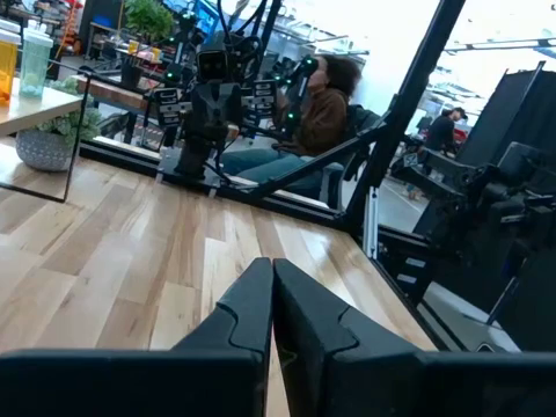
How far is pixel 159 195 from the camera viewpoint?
0.643 m

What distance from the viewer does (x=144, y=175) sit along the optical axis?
0.704 meters

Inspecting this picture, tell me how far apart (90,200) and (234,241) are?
0.221 metres

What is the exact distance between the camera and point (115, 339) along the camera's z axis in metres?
0.311

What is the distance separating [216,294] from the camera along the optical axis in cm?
42.9

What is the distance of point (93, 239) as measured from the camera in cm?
43.8

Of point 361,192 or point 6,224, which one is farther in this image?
point 361,192

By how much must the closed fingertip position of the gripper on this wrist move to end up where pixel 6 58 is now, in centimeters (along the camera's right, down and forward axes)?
(-23.0, -14.8, 18.7)

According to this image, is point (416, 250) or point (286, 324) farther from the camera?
point (416, 250)

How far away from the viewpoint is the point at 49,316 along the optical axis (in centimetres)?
30.5

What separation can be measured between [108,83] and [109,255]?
1510mm

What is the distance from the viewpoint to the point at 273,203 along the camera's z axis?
77.8cm

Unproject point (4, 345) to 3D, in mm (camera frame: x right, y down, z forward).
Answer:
(-208, 104, 263)

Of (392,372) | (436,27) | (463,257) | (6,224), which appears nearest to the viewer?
(392,372)

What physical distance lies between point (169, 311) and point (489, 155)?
292.0 cm

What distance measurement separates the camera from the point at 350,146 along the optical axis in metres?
0.754

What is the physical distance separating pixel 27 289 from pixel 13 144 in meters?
0.398

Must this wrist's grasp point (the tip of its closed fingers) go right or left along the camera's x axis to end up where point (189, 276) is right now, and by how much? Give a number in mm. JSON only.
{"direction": "left", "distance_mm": 107}

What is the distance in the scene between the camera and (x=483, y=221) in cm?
83.5

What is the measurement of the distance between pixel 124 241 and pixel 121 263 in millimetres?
51

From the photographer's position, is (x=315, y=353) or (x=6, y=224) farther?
(x=6, y=224)

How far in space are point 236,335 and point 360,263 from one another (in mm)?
649

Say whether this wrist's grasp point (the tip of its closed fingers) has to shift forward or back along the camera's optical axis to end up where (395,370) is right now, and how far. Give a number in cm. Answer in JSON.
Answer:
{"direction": "back", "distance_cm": 6.9}

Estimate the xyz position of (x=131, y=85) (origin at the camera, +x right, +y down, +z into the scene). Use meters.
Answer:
(-0.696, -0.586, 1.723)

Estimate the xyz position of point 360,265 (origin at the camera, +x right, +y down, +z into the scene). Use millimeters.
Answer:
(144, 101, 675)

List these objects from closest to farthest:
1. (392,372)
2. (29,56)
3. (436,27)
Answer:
1. (392,372)
2. (29,56)
3. (436,27)

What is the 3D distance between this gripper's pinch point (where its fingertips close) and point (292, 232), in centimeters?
60.0
